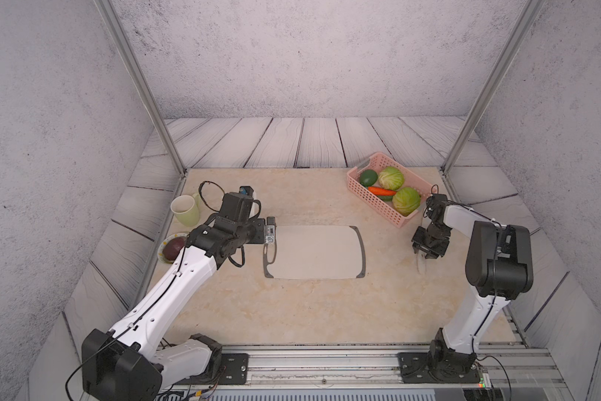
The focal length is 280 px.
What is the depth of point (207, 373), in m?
0.64
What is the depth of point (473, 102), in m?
1.03
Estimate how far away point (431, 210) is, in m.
0.79
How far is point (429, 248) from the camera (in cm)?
87.3
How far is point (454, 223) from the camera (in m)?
0.68
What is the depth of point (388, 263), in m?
0.94
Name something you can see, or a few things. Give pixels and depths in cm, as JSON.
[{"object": "orange carrot", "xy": [379, 191], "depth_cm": 112.3}, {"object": "dark green avocado", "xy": [368, 177], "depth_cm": 115.0}]
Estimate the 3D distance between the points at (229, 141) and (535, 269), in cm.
111.6
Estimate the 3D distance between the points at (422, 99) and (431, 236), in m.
0.51
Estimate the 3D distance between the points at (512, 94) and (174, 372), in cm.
117.7
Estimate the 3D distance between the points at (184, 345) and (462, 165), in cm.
117.4
